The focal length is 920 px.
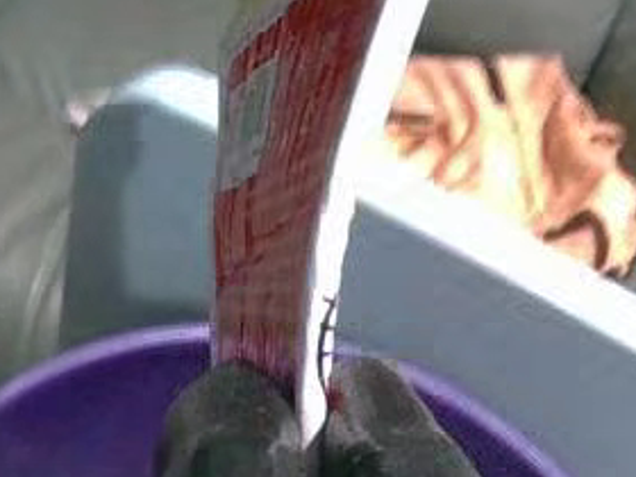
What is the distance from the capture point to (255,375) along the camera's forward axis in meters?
0.09

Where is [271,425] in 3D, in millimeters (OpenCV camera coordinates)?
(-4, 16, 76)

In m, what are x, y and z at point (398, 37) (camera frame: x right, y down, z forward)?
(0.007, -0.017, 0.081)

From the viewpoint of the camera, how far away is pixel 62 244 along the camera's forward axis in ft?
1.77

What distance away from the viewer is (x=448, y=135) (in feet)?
2.44

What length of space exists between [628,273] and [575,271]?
15.09 inches

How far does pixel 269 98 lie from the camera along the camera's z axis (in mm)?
118

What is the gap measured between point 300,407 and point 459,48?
2.780 feet

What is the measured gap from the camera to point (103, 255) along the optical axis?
383mm

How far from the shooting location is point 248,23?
0.447 ft

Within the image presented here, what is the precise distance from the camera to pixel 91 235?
380 millimetres

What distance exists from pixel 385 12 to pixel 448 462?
3.7cm

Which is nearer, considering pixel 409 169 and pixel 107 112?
pixel 107 112

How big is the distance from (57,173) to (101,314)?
0.20 m

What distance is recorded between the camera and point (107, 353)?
0.30 m

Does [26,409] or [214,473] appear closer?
[214,473]

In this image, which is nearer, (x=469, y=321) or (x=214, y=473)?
(x=214, y=473)
